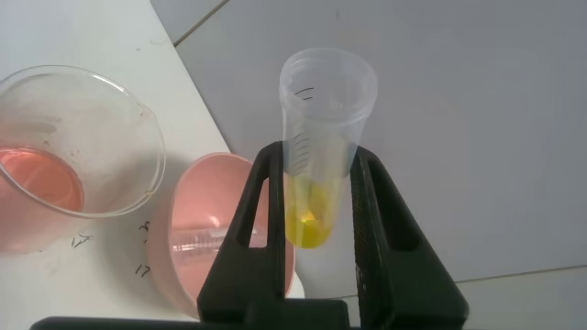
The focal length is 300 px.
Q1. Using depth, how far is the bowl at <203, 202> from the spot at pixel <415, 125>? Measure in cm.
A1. approximately 22.8 cm

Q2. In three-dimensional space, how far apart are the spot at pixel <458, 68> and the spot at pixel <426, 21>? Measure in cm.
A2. approximately 5.1 cm

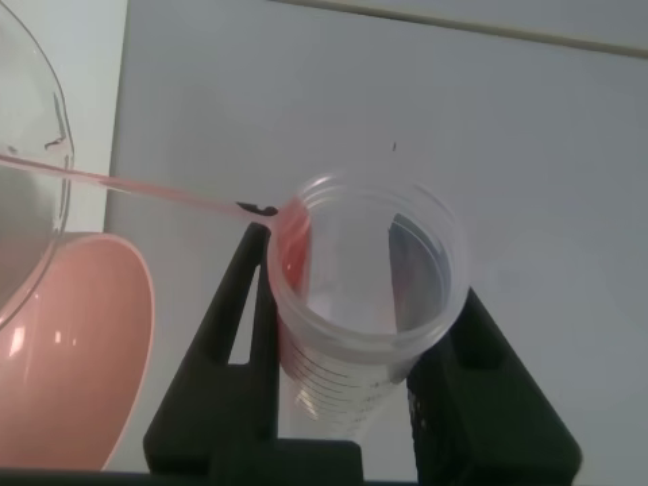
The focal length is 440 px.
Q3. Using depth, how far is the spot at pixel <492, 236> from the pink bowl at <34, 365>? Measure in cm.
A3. approximately 28.5 cm

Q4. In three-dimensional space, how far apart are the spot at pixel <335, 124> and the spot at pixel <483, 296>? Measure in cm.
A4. approximately 15.1 cm

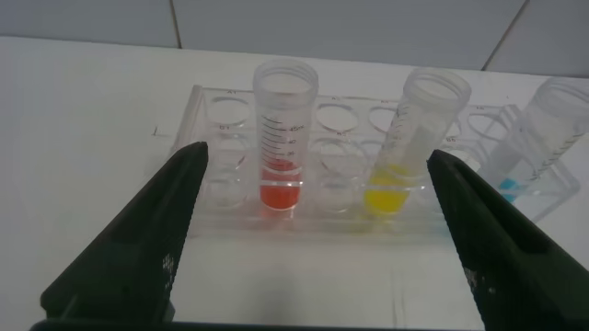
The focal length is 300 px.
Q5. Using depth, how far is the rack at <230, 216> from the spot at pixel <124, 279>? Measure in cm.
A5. approximately 15.7 cm

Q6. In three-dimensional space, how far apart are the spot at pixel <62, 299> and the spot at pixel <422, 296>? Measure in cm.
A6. approximately 20.1 cm

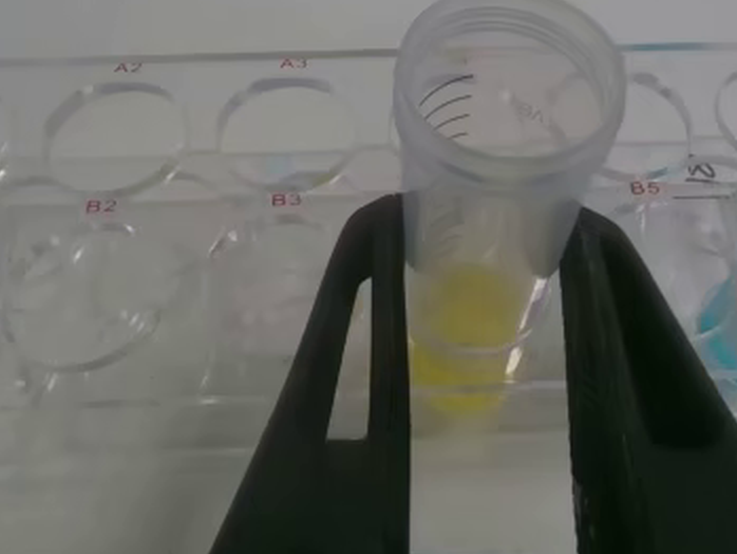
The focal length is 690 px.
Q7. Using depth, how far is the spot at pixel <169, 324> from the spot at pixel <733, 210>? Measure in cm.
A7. approximately 17.8 cm

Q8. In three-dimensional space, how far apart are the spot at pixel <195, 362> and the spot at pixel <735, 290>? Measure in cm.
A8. approximately 13.9 cm

